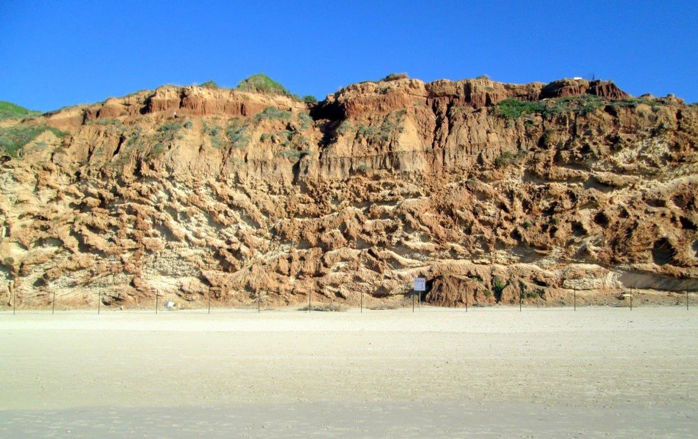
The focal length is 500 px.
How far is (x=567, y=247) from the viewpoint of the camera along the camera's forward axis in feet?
76.7

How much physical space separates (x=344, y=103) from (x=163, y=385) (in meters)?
24.2

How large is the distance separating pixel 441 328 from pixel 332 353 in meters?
5.29

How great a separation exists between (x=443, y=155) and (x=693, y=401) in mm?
20172

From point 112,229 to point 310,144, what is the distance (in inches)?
456

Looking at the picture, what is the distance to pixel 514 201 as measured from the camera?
970 inches

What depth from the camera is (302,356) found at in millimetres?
11029

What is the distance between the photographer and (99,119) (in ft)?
104

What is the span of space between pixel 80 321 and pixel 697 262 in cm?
2603

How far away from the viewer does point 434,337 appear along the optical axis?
13628 mm

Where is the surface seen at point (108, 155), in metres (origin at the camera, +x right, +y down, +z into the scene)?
(-14.04, -3.76, 29.13)

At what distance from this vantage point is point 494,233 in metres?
24.1

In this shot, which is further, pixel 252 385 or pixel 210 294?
pixel 210 294

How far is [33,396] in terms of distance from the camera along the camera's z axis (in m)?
8.15

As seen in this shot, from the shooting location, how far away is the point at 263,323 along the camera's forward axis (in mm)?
17496

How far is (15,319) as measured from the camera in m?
20.4

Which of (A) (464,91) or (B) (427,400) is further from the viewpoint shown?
(A) (464,91)

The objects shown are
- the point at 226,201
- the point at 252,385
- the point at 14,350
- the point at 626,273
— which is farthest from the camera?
the point at 226,201

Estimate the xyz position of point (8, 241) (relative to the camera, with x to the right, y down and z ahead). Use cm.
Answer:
(-1805, 115, 2648)

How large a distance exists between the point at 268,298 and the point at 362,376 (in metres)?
15.5

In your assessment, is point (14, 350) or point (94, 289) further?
point (94, 289)

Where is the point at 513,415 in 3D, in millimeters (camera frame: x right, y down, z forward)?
(2237, 2653, 6761)

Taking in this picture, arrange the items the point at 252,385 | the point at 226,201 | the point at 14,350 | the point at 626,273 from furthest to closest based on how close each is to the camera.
the point at 226,201 → the point at 626,273 → the point at 14,350 → the point at 252,385
